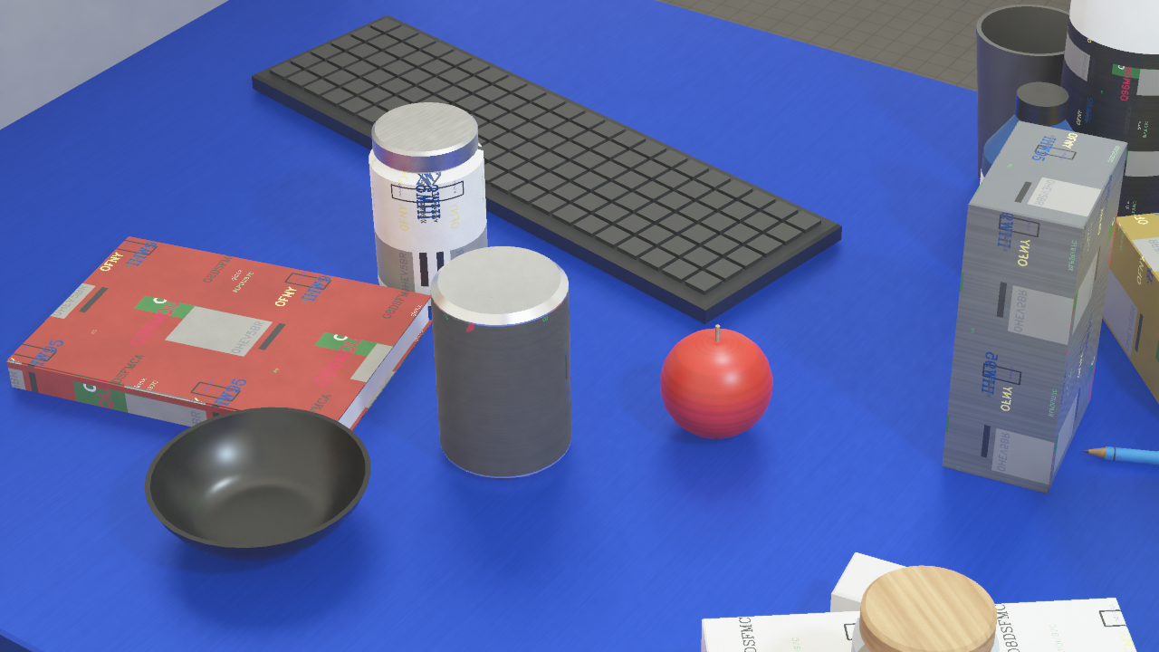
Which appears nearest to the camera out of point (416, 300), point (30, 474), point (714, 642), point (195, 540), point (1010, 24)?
point (714, 642)

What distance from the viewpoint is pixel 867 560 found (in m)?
1.105

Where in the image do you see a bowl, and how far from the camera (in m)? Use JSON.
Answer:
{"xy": [258, 482], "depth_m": 1.212}

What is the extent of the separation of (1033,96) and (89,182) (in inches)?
24.64

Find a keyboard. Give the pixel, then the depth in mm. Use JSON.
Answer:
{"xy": [567, 168], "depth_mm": 1458}

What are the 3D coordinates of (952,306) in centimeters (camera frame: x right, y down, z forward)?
(22.7, -1.2, 135.0)

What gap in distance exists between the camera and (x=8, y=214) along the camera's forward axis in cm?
145.4

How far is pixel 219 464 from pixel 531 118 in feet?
1.341

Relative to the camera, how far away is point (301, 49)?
1640 millimetres

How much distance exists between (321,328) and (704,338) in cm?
23.6

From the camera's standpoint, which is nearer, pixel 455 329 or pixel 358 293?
pixel 455 329

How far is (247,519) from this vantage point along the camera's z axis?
118.6 cm

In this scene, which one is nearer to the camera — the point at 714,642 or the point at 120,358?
the point at 714,642

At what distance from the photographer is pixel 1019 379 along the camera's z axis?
1168 mm

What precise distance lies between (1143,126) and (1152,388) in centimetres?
16.0

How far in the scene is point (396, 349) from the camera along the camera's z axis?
1.301 m

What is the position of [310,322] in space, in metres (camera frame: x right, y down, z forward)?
(-0.160, -0.002, 1.311)

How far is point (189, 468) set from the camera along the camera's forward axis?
1.200 metres

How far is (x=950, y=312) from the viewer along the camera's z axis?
134.4 centimetres
